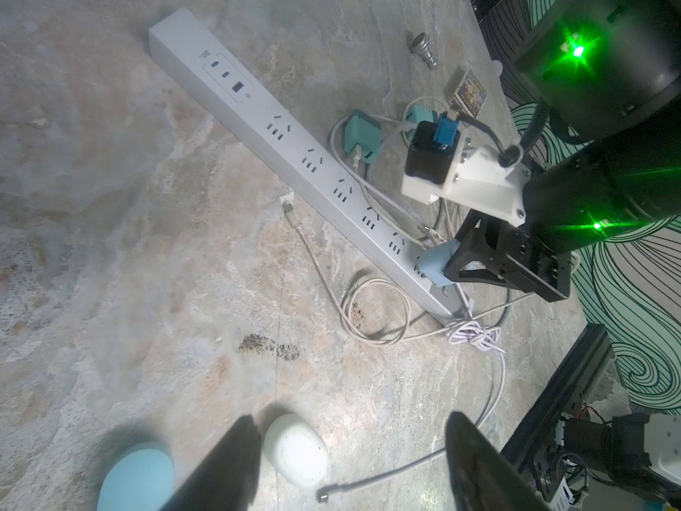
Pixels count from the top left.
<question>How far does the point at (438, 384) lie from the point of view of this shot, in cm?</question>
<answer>~35.8 cm.</answer>
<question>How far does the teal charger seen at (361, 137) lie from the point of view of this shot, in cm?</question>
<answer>~33.8 cm.</answer>
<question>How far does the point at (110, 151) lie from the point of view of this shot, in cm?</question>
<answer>~24.5 cm.</answer>
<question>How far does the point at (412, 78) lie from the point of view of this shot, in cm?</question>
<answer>~44.9 cm.</answer>
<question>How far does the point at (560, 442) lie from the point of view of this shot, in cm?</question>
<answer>~42.8 cm.</answer>
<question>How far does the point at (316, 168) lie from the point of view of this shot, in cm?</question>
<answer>~30.1 cm.</answer>
